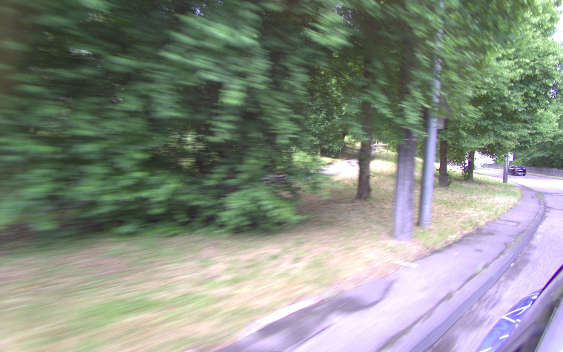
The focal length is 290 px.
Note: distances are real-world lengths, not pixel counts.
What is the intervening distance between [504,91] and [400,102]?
11.1 m

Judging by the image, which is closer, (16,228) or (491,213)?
(16,228)

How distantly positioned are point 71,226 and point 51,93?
91.8 inches

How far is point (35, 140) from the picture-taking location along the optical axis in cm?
365

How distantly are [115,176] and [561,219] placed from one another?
13063 millimetres

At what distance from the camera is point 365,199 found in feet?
29.9

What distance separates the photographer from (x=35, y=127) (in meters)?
3.98

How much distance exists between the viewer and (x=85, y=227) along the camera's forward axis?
5.20 meters

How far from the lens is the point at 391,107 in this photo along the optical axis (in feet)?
16.4

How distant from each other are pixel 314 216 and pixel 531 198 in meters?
14.5

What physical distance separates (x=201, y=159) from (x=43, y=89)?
118 inches

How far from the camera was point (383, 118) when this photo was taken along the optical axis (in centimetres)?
499

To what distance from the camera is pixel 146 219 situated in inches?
197

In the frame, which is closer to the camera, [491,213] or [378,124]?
[378,124]

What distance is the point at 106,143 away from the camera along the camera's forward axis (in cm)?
394

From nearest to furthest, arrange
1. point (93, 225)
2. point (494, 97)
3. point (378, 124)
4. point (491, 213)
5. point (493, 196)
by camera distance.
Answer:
point (378, 124), point (93, 225), point (491, 213), point (494, 97), point (493, 196)

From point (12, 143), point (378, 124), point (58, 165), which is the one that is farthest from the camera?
point (378, 124)

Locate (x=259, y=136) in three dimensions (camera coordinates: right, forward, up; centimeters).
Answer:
(-30, 480, 57)

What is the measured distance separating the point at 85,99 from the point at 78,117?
36 centimetres

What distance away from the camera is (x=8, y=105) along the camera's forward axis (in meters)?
3.42

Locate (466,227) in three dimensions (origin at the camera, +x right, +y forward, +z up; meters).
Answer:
(4.56, 7.05, -1.29)

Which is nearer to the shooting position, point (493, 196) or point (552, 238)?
point (552, 238)

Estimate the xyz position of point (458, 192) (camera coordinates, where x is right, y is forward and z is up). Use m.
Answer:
(8.95, 14.41, -0.97)
